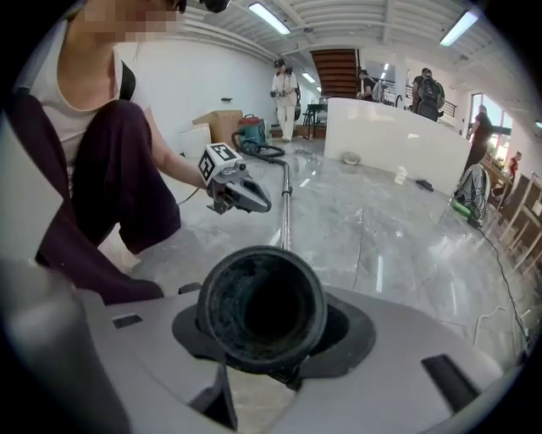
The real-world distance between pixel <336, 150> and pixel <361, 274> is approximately 119.2 cm.
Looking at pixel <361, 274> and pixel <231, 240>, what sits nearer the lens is pixel <361, 274>.
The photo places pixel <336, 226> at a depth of 40.0 cm.
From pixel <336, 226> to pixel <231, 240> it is 34.0 cm.
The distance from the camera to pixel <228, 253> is 34.0 cm.
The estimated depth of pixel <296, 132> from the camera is 336.1 cm.
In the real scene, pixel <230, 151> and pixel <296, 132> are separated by 400.0 cm, point to point.
